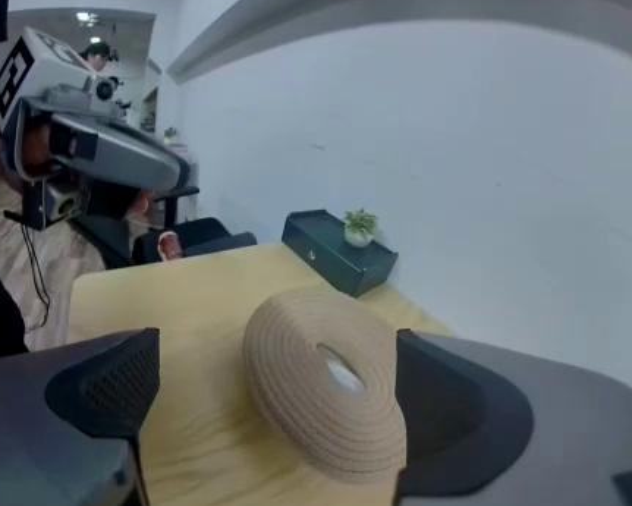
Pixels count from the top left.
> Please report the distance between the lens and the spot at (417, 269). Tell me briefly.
Looks like 47.8 centimetres.
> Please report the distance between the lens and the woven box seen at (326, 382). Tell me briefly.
Looks like 20.7 centimetres.
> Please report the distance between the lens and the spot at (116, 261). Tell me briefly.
Looks like 48.9 centimetres.
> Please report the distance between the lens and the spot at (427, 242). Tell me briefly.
Looks like 45.0 centimetres.
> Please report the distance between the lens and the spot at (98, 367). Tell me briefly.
Looks like 4.1 centimetres.
